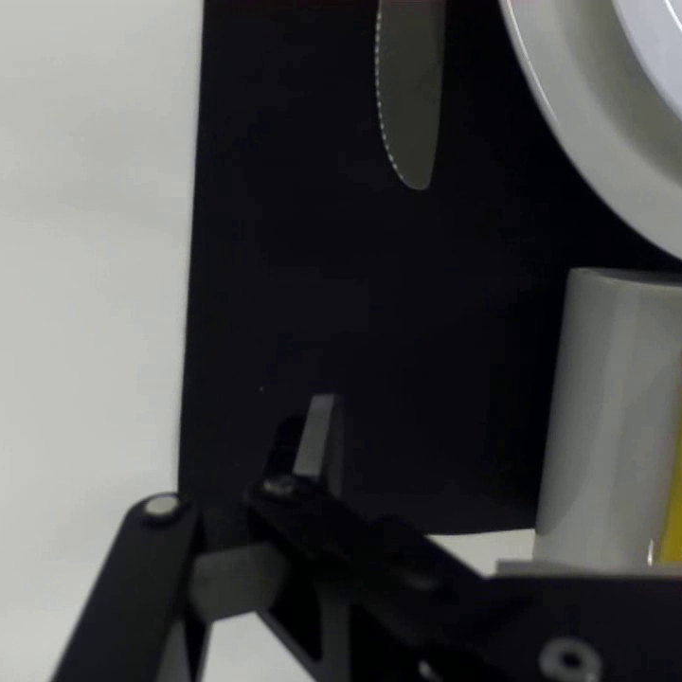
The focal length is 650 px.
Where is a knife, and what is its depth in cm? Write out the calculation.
Location: (409, 29)
Endpoints: (375, 93), (440, 95)
Size in pixels = sqrt((440 - 375)^2 + (95 - 93)^2) = 65 px
Physical size: about 2.0 cm
Depth = focal length * physical size / size in pixels = 650 * 2.0 / 65 = 20.0 cm
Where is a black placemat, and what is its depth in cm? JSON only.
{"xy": [375, 292], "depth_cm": 20.3}
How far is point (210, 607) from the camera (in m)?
0.106
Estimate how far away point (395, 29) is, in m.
0.187
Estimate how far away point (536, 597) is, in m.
0.083
